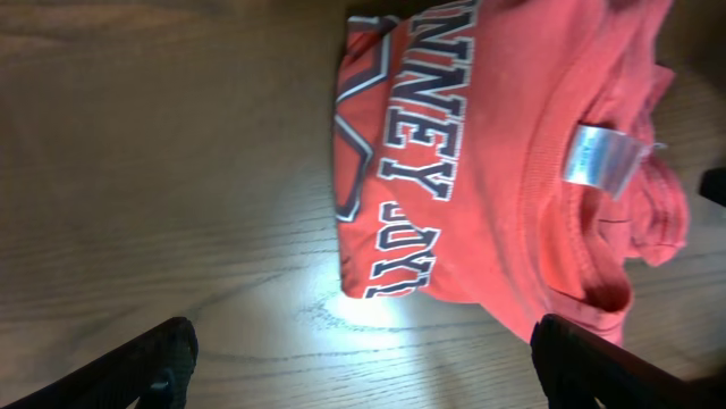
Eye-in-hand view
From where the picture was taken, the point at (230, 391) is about 0.296 meters away.
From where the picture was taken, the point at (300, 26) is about 0.237 meters away.
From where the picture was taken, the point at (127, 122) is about 0.241 meters away.
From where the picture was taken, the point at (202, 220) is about 0.261 meters away.
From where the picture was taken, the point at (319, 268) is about 0.278 meters away.
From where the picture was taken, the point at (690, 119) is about 0.277 meters away.
